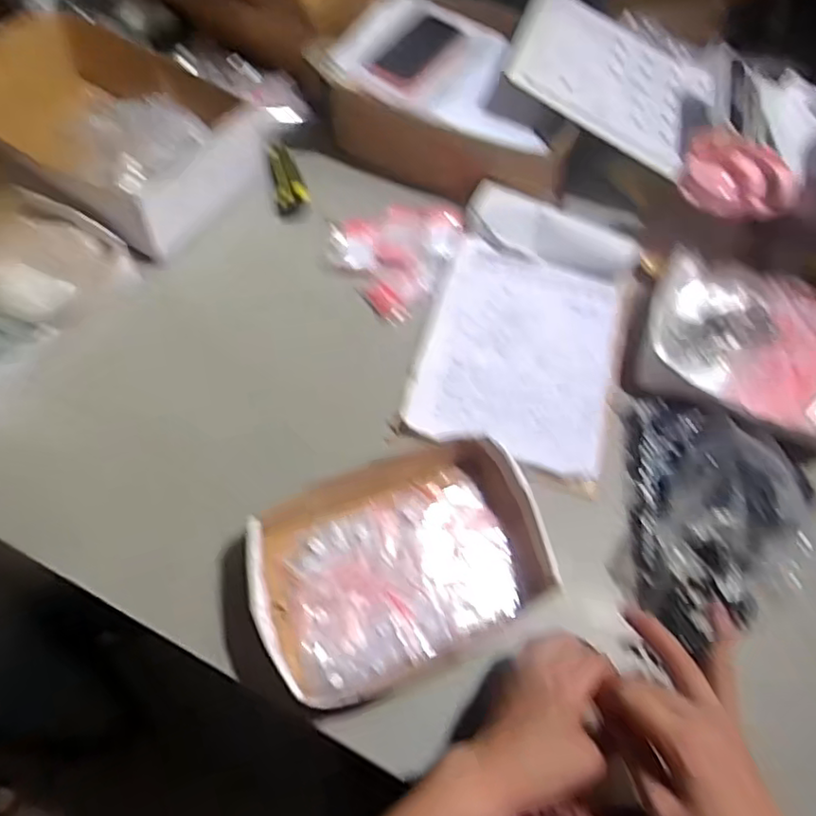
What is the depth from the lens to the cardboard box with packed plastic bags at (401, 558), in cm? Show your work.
Edges: (259, 637), (534, 498)
Real size parallel to the image plane ~ 27.8 cm
Size in pixels = sqrt((534 - 259)**2 + (637 - 498)**2) = 308 px
Focal length ~ 630 px
Depth = focal length * real size / size in pixels = 630 * 27.8 / 308 = 56.9 cm
